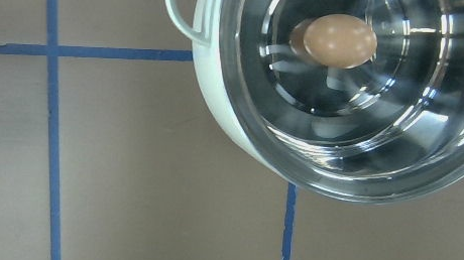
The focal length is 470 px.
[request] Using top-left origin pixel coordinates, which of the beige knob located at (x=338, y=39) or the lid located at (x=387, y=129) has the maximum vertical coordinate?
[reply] The lid.
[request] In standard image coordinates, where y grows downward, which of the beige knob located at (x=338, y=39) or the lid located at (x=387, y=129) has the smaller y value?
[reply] The beige knob.
